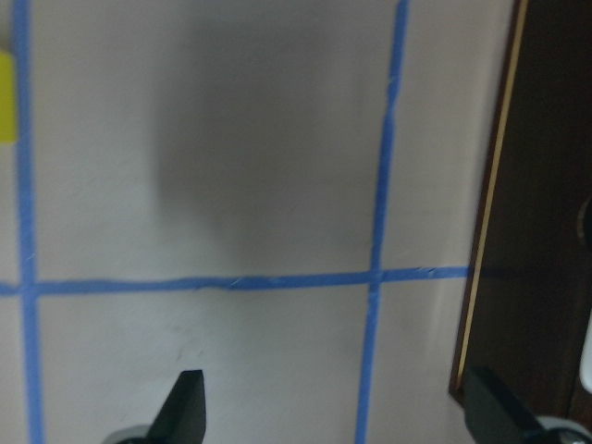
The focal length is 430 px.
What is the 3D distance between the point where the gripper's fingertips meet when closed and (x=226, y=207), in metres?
0.166

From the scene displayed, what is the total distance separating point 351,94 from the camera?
0.303 meters

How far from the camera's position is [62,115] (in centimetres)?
26.3

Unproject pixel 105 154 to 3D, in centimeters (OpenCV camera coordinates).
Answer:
(-12.2, -4.4, 27.3)

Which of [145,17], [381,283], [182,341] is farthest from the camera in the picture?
[381,283]

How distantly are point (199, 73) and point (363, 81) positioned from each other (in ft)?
0.372

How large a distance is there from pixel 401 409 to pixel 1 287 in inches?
12.44

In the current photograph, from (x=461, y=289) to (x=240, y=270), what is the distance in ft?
0.607

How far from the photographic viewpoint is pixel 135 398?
308 mm

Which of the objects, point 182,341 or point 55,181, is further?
point 182,341

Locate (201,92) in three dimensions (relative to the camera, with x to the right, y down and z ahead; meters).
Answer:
(-0.063, -0.086, 0.279)

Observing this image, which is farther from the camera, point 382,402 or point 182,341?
point 382,402

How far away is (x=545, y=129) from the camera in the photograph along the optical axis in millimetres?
285

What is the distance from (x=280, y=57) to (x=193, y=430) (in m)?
0.235

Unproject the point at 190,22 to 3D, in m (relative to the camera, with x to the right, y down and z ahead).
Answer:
(-0.068, -0.126, 0.269)

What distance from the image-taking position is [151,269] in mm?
293

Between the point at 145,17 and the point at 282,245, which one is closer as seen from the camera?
the point at 145,17

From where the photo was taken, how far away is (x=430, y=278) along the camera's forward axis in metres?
0.348

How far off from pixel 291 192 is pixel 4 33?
19.7 cm

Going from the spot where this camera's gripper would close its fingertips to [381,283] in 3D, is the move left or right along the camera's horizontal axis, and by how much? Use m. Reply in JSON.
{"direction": "right", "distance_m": 0.053}

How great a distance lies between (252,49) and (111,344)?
22.2cm

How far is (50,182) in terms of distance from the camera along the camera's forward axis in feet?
0.880

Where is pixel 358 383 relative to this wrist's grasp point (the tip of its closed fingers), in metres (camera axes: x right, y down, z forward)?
(0.037, 0.073, 0.191)

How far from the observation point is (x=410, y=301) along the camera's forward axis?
34.8cm

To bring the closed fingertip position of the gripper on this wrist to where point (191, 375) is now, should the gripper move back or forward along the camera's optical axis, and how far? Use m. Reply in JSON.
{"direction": "back", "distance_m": 0.020}

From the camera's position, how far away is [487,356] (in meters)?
0.326

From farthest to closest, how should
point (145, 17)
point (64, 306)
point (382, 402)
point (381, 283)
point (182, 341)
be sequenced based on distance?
point (382, 402) → point (381, 283) → point (182, 341) → point (64, 306) → point (145, 17)
